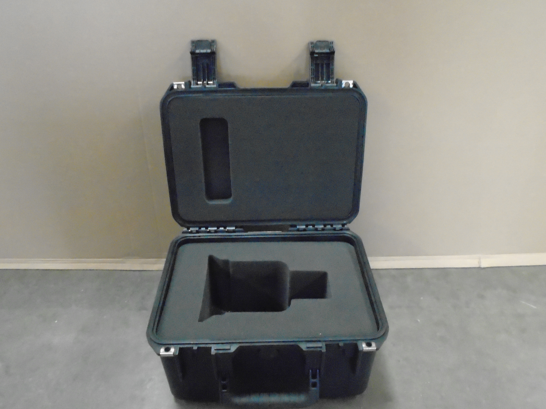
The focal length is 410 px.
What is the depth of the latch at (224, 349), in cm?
69.3
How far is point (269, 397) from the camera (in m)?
0.741
